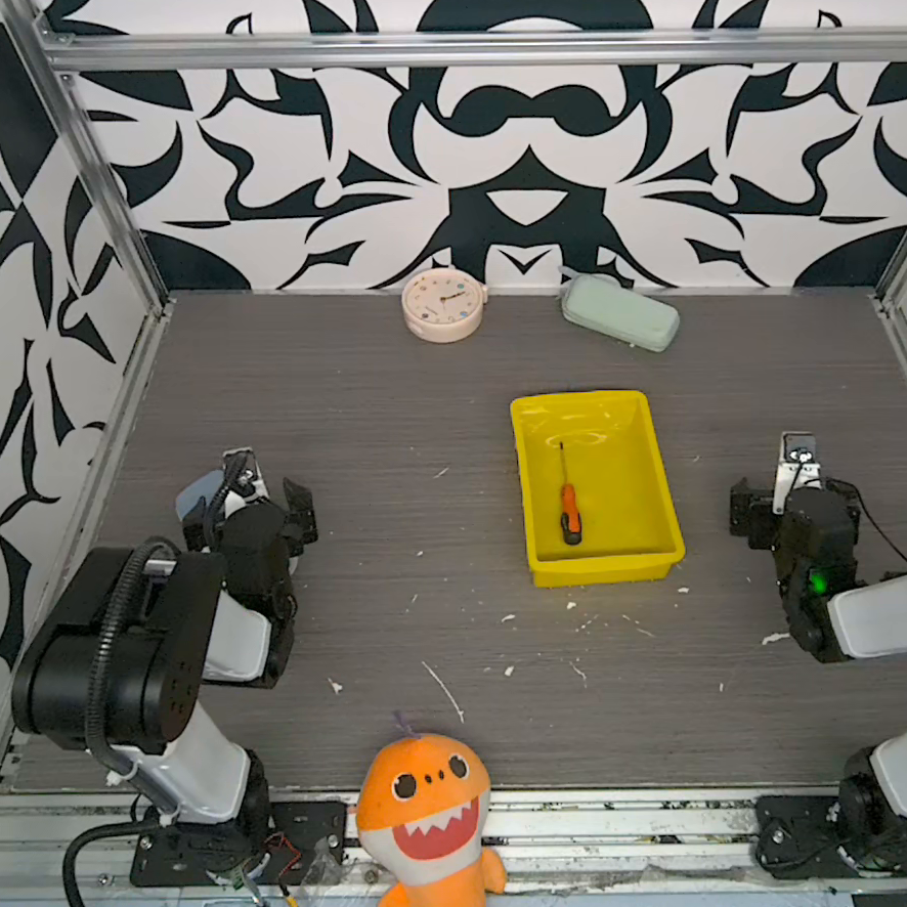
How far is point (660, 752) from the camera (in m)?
0.81
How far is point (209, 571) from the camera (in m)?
0.53
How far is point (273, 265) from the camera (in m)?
1.25
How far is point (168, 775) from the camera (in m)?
0.55
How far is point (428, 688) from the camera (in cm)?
85.4
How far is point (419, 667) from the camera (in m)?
0.87
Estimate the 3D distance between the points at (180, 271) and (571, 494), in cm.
72.9
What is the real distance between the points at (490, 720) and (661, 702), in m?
0.19
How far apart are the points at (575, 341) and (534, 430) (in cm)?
18.4
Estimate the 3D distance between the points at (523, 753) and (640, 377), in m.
0.55
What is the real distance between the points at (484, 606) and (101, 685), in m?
0.52
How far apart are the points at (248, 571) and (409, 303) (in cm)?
55.4
